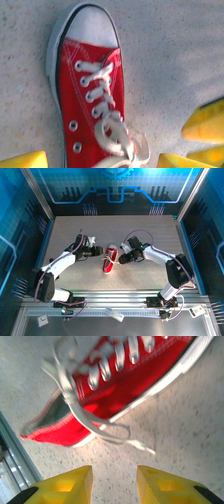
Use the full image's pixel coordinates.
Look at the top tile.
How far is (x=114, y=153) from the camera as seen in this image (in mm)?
157

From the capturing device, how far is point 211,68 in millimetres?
445

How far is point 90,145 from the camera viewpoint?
0.17 metres

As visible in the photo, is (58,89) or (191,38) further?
(191,38)

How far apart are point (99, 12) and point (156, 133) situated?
19.9cm

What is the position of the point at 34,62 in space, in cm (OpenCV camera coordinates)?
(-8.2, -2.2, 19.9)

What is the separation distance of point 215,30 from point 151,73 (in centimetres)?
27.8

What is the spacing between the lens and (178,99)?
351mm

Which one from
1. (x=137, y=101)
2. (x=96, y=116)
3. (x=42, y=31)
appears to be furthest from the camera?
(x=137, y=101)

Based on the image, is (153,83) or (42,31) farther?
(153,83)

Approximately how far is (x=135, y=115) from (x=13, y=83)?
0.17 meters

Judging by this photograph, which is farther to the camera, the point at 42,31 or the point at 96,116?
the point at 42,31

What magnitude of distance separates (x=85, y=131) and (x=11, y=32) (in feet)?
0.41

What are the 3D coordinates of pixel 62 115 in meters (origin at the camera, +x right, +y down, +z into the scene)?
(-0.047, 0.030, 0.181)

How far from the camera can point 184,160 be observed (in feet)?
0.27

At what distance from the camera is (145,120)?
291 millimetres

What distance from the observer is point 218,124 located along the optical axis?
0.22 meters

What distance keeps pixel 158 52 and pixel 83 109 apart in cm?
20.1

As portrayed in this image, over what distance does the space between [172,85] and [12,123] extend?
0.868 feet

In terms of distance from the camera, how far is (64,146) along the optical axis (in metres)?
0.20

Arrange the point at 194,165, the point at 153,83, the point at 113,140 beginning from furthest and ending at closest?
the point at 153,83 → the point at 113,140 → the point at 194,165

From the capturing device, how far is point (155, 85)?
0.32 m

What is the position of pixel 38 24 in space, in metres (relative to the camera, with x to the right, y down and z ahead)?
(-0.080, -0.065, 0.208)
